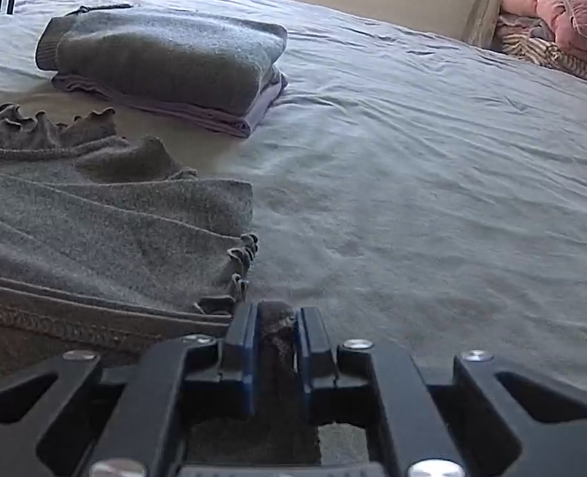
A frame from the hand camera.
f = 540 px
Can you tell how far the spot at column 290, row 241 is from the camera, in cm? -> around 30 cm
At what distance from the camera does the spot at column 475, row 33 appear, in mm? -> around 2253 mm
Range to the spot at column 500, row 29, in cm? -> around 218 cm
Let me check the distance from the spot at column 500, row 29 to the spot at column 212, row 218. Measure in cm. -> around 232 cm
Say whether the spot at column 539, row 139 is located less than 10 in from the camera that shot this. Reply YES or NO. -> NO
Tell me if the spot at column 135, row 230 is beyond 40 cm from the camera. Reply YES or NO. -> NO
